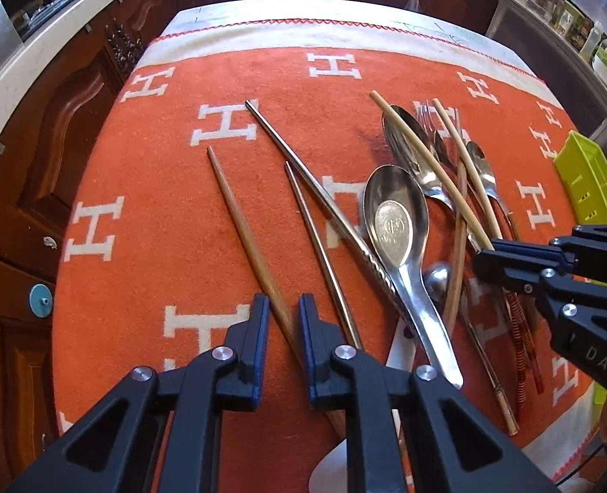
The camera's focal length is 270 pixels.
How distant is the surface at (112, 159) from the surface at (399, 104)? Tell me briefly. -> About 24.7 cm.
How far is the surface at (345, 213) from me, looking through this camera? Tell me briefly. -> The surface at (345, 213) sits about 15.9 cm away.
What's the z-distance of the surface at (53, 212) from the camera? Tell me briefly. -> Somewhere near 22.3 cm.
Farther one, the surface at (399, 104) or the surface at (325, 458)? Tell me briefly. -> The surface at (399, 104) lies farther out.
